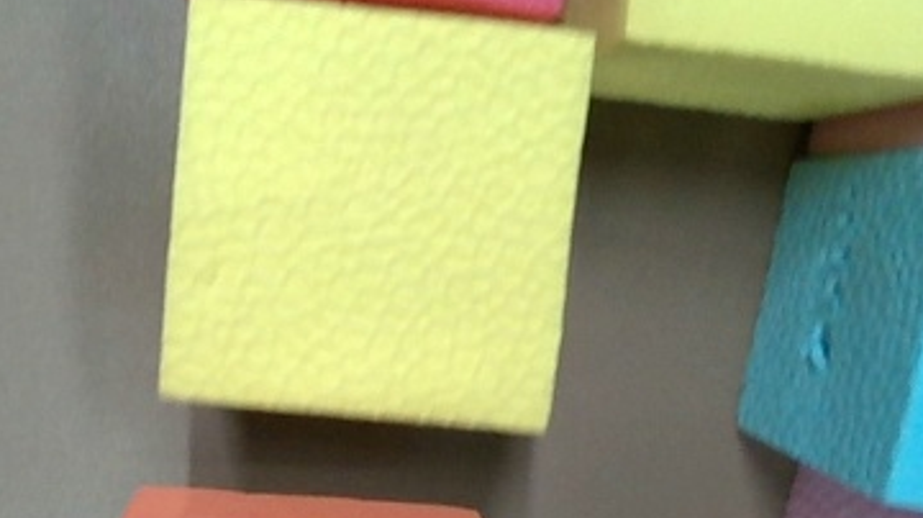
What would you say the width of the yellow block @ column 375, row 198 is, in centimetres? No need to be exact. It's about 6 centimetres across.
